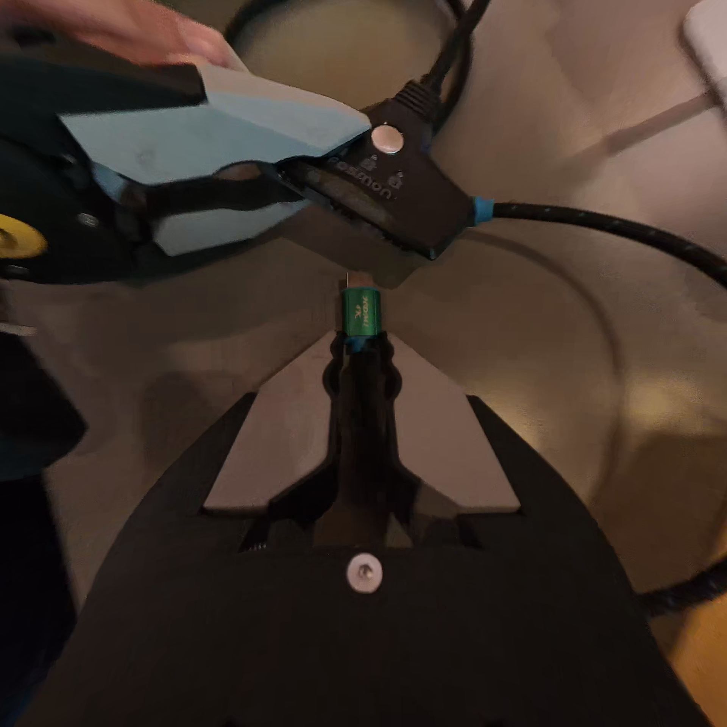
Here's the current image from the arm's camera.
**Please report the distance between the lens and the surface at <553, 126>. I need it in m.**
0.188 meters

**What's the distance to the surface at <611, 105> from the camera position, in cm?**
19.2 centimeters

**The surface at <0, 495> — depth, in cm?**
18.7 centimeters

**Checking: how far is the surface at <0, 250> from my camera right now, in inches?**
4.4 inches

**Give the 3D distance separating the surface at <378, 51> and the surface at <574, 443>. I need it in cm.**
26.6 centimeters

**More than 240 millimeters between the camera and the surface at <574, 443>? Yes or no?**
No

